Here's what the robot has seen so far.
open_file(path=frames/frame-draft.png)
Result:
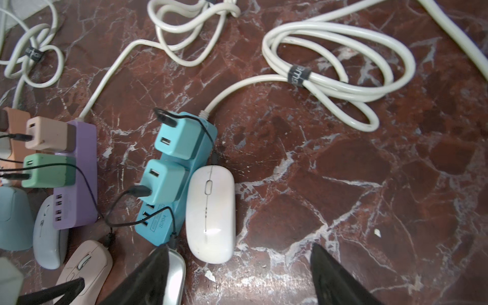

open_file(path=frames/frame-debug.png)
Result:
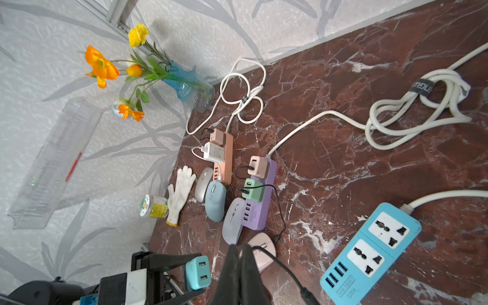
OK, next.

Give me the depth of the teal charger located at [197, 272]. Around 26.9cm.
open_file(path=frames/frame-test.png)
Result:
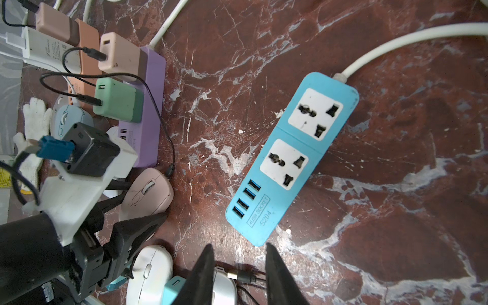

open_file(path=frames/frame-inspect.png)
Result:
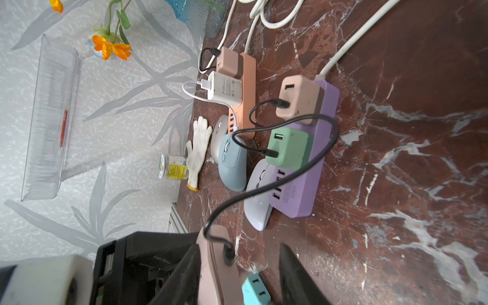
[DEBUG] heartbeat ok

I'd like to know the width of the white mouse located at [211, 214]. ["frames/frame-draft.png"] I'd say 5.9cm.
